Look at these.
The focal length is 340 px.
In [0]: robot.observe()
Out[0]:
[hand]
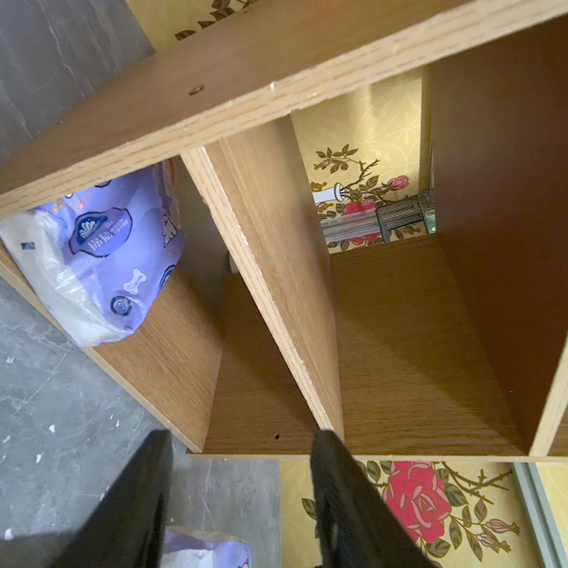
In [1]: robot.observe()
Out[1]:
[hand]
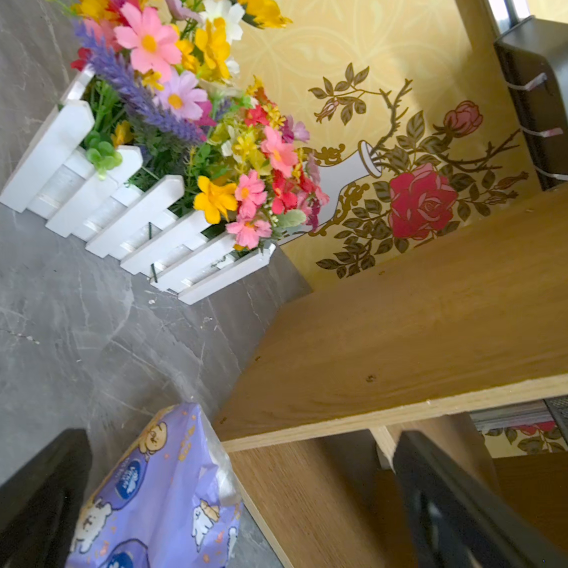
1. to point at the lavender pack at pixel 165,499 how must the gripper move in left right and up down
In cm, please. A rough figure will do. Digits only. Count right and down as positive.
-5, 15
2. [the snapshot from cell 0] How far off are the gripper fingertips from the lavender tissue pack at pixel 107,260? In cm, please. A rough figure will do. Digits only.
16
